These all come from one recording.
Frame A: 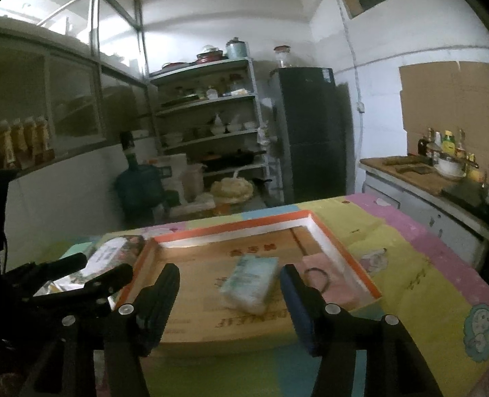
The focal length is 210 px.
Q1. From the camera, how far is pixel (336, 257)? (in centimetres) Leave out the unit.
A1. 26.4

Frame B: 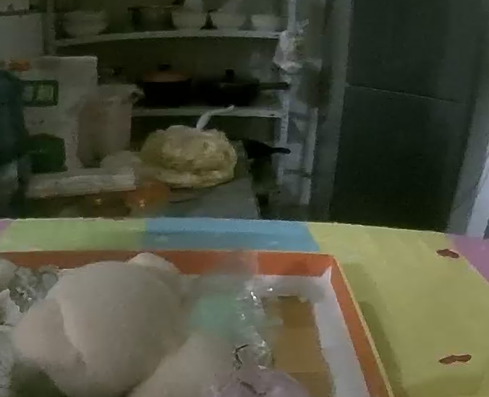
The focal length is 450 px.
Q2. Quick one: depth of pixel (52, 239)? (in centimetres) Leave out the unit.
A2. 33.0

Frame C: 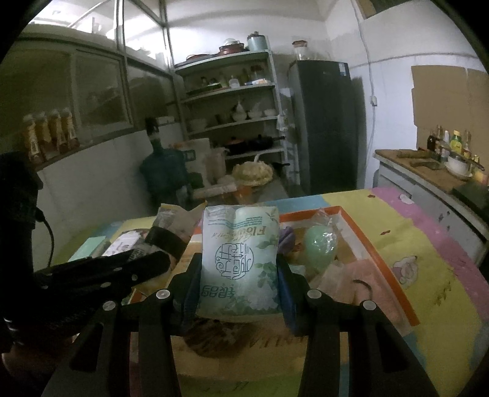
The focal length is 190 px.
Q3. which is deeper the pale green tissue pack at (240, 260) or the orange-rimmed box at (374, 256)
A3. orange-rimmed box

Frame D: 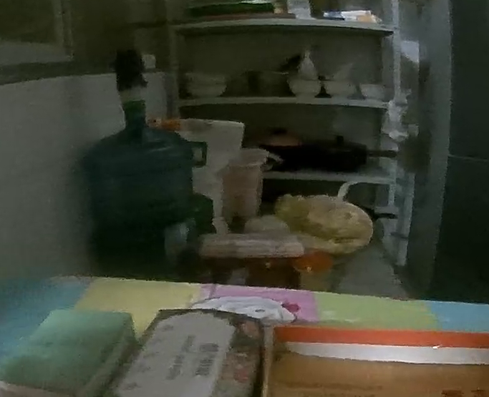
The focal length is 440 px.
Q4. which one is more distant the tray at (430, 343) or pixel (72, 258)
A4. pixel (72, 258)

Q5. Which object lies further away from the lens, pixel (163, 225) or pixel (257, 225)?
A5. pixel (257, 225)

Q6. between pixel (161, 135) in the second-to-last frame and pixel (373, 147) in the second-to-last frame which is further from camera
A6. pixel (373, 147) in the second-to-last frame

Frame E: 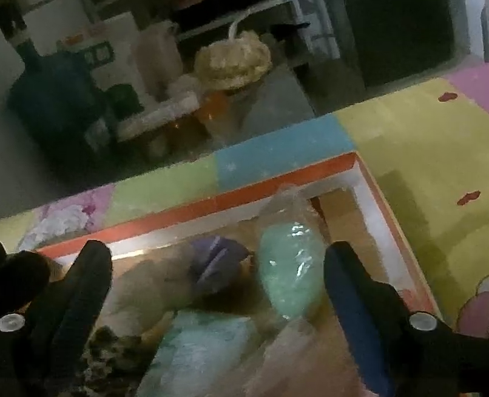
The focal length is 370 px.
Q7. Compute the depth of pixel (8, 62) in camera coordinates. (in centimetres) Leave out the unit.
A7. 93.8

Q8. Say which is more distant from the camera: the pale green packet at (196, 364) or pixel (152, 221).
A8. pixel (152, 221)

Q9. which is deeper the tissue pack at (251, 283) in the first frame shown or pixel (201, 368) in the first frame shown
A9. tissue pack at (251, 283) in the first frame shown

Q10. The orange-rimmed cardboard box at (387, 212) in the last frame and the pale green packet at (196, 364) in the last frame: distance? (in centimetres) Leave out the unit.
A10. 14.1

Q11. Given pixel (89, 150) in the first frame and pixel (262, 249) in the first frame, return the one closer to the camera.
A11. pixel (262, 249) in the first frame

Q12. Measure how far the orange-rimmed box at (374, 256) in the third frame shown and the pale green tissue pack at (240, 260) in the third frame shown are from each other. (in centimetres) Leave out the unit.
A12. 18.0

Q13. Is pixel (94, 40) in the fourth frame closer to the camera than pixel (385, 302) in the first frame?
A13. no

